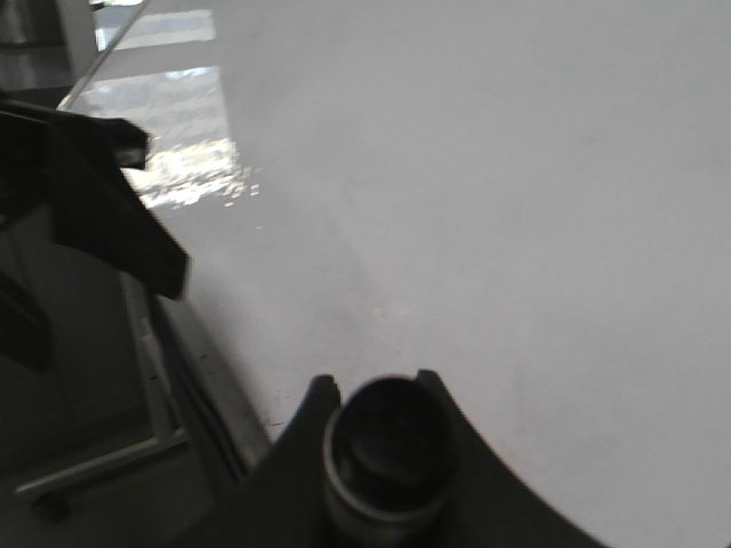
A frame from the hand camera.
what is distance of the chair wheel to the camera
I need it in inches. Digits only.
43.7
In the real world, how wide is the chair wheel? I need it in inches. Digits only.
2.6
